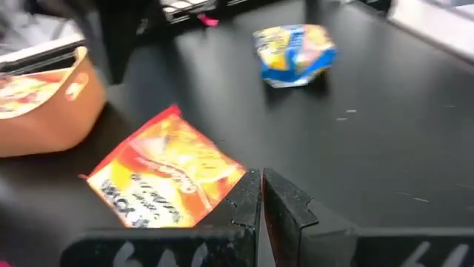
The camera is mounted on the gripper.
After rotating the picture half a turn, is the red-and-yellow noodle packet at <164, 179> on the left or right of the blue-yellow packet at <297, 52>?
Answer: right
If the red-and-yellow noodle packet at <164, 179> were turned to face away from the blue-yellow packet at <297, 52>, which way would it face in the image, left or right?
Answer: left
